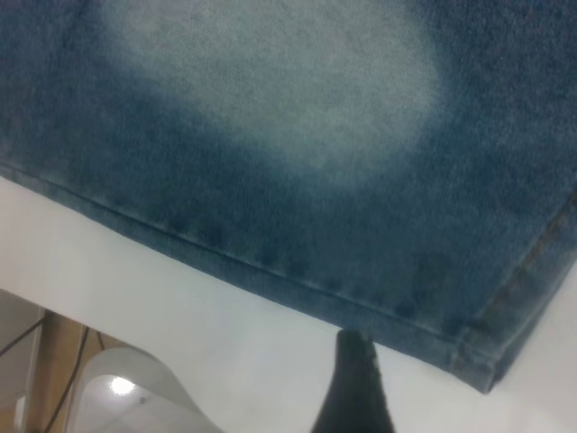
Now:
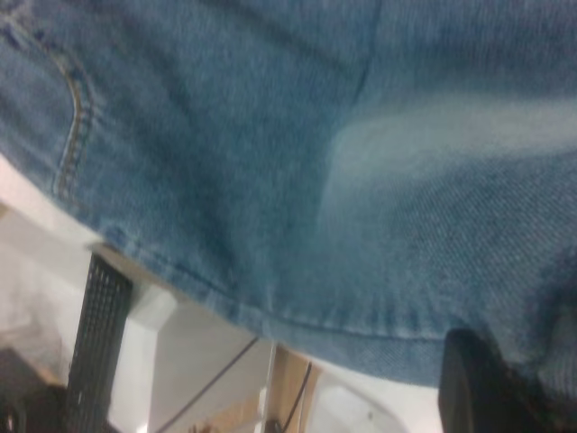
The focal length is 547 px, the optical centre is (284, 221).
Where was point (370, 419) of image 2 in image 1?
[142, 404]
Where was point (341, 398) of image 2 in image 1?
[109, 385]
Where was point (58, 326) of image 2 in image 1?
out of view
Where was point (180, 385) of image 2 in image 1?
out of view
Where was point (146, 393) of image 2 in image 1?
out of view
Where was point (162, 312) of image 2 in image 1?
out of view
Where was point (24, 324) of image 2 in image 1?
out of view
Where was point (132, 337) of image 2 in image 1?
out of view
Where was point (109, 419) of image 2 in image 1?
out of view
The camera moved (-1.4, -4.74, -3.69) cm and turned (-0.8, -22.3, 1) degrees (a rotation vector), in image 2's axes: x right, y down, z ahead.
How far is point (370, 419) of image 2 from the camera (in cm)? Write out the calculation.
Same point in image 1: (142, 404)
Lens distortion: small
Corrected for the turn = (142, 404) rotated by (0.8, 22.3, -1) degrees = (362, 392)
Shift in y = 392 − 419 = -27 px
Pixels from centre = 392 − 221 = 171 px
Depth = (focal length × move down − pixels from centre × move ahead) / shift = (547 × (-4.74) − 171 × (-3.69)) / (-27) = (-2592.78 − (-630.99)) / (-27) = -1961.79 / (-27) = 72.7 cm
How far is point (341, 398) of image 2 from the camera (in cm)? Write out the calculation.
Same point in image 1: (109, 385)
Lens distortion: small
Corrected for the turn = (109, 385) rotated by (0.8, 22.3, -1) degrees = (331, 371)
Shift in y = 371 − 398 = -27 px
Pixels from centre = 371 − 221 = 150 px
Depth = (focal length × move down − pixels from centre × move ahead) / shift = (547 × (-4.74) − 150 × (-3.69)) / (-27) = (-2592.78 − (-553.5)) / (-27) = -2039.28 / (-27) = 75.5 cm
